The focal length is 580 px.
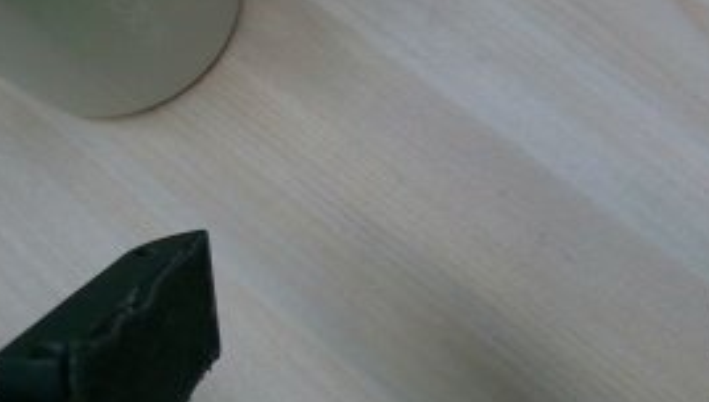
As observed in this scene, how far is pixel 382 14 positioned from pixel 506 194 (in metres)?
0.069

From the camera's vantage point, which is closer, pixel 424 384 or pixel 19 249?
pixel 424 384

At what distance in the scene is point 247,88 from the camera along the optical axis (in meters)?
0.184

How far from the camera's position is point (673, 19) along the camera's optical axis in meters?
0.168

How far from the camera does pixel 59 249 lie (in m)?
0.181

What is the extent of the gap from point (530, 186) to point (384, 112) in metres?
0.049

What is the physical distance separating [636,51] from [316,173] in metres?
0.104

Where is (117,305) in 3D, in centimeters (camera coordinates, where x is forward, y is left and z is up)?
(7.2, 2.8, -1.3)

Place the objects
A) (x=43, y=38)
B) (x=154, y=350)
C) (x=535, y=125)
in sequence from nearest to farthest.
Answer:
(x=154, y=350), (x=43, y=38), (x=535, y=125)

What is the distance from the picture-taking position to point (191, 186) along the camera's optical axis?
180mm

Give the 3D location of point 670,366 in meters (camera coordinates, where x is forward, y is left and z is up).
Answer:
(0.146, -0.086, -0.045)

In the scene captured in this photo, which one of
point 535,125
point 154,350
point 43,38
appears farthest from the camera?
point 535,125

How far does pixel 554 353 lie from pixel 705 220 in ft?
0.189

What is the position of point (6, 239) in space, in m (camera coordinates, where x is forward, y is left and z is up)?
(0.185, 0.104, -0.012)

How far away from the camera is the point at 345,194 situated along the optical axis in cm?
17.2

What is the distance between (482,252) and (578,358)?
39mm

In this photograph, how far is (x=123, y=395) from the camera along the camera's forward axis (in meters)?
0.070

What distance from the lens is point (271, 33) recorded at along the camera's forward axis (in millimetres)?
188

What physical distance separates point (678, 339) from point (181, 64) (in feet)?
0.527

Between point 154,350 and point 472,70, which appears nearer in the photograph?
point 154,350

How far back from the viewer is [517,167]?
0.165 m

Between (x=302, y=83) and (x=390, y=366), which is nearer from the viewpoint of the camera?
(x=390, y=366)

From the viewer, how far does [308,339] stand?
0.163 metres
